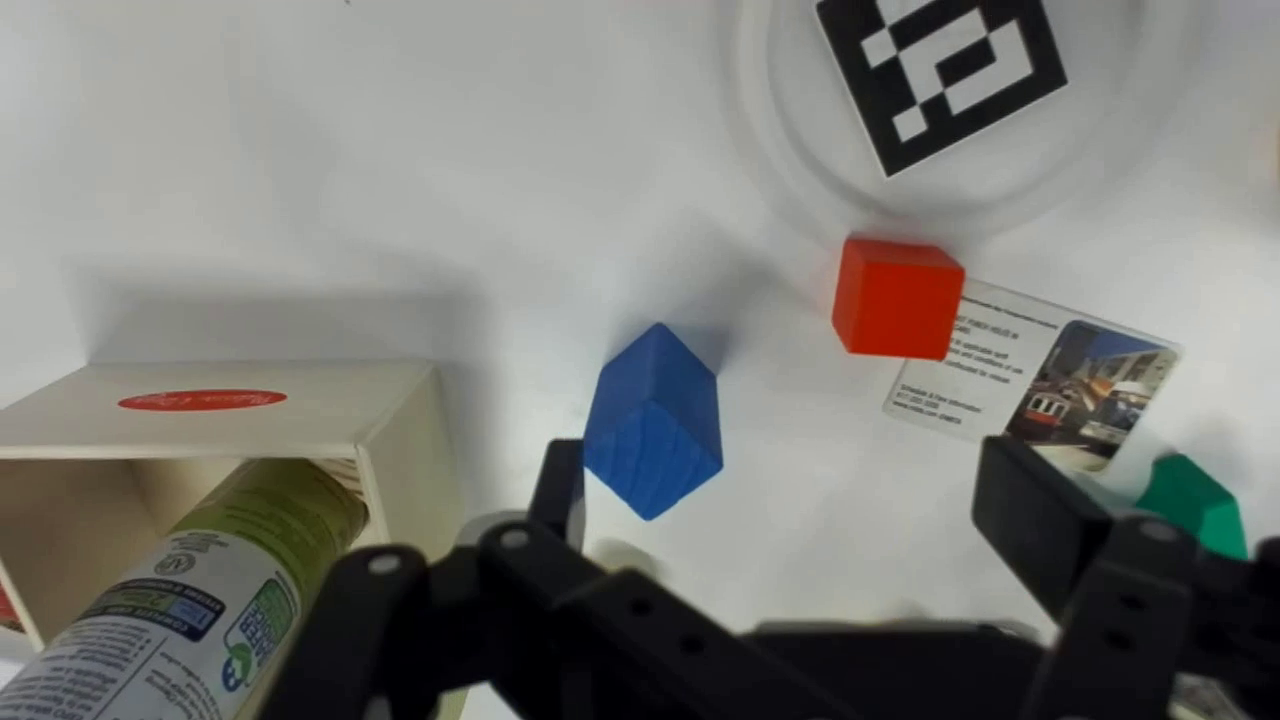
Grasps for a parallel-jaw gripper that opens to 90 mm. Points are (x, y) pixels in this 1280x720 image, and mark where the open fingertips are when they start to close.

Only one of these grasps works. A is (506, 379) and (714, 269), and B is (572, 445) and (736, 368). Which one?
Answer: B

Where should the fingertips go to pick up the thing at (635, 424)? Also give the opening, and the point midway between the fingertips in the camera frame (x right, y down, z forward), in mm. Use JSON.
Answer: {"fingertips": [[578, 476], [756, 356]], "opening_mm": 73, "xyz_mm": [6, 17, 234]}

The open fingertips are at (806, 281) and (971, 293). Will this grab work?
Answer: Yes

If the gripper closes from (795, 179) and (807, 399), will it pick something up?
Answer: No

